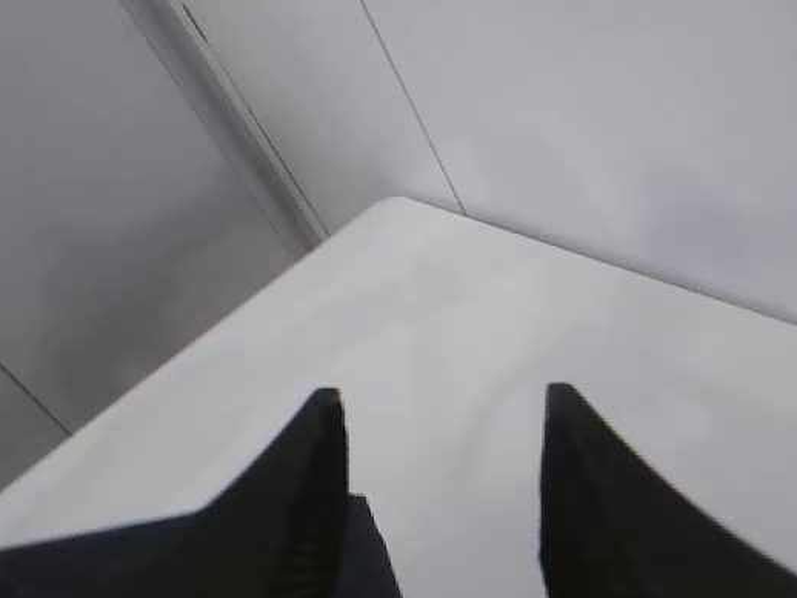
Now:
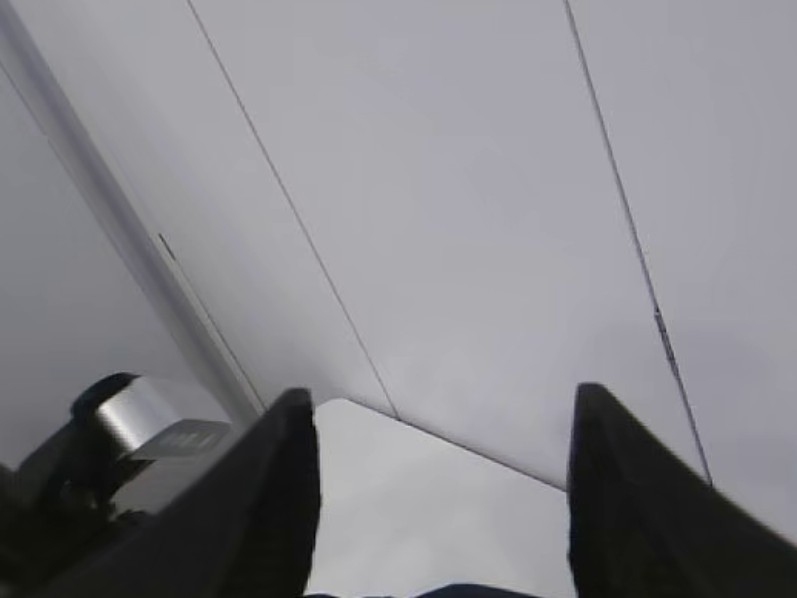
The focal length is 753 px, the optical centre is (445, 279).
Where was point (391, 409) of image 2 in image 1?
[457, 205]
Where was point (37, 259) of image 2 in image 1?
[48, 39]
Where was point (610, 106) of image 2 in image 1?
out of view
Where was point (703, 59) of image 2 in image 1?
out of view
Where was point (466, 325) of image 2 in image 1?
[552, 52]
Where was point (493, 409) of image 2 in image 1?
[584, 180]
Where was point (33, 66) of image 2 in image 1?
out of view
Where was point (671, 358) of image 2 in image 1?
out of view
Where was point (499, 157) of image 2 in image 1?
out of view
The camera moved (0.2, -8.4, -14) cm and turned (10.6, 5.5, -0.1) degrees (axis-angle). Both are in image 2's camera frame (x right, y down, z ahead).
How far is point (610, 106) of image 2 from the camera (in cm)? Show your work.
Same point in image 1: out of view, so can't triangulate
Depth ~ 37.3 cm
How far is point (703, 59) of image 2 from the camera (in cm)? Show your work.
Same point in image 1: out of view, so can't triangulate
Depth ~ 32.3 cm
